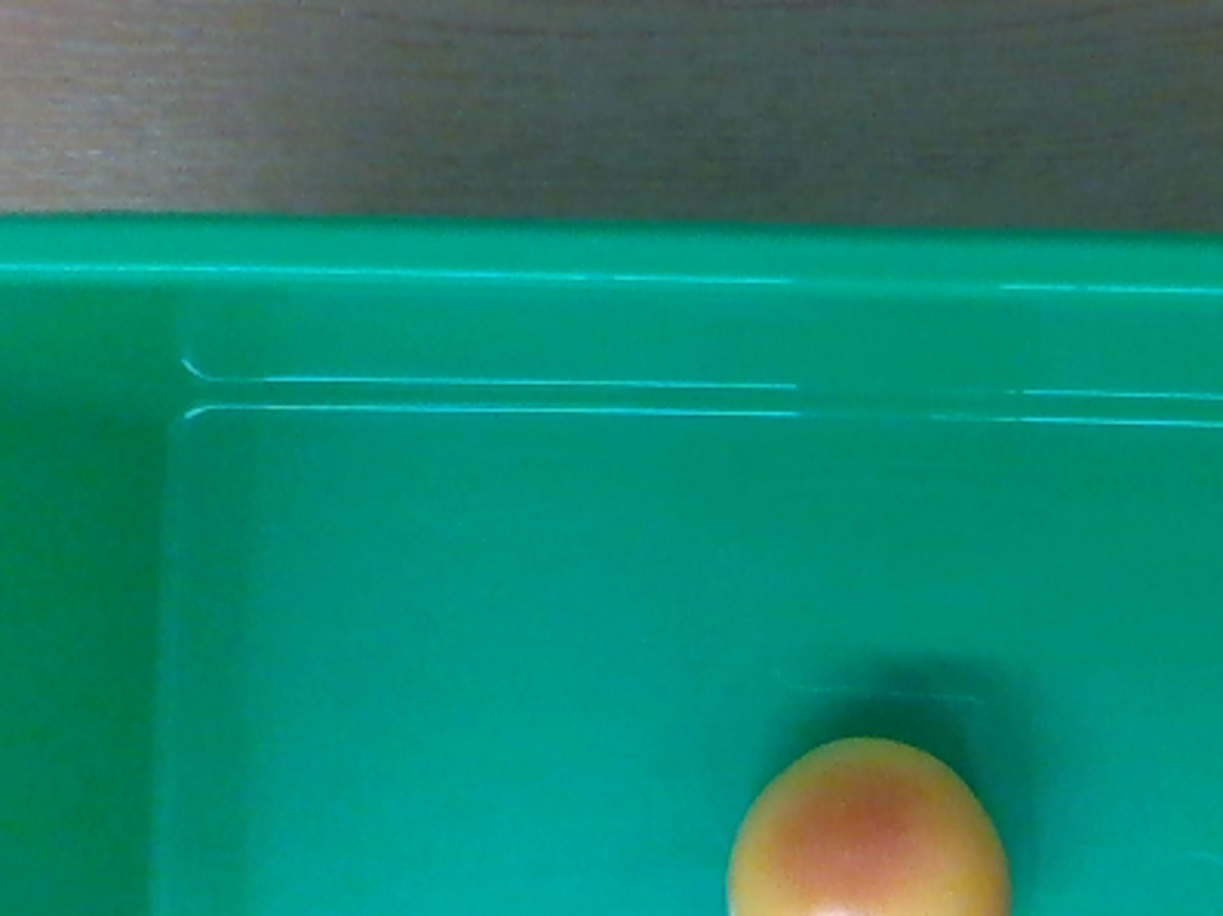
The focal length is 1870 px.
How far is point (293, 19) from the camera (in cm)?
45.3
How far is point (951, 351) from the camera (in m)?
0.393
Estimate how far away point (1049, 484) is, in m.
0.444
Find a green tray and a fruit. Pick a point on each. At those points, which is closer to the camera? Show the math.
Green tray: pixel (345, 607), depth ≈ 44.8 cm
Fruit: pixel (865, 883), depth ≈ 39.0 cm
Comparison: 39.0 < 44.8
Closer to the camera: fruit
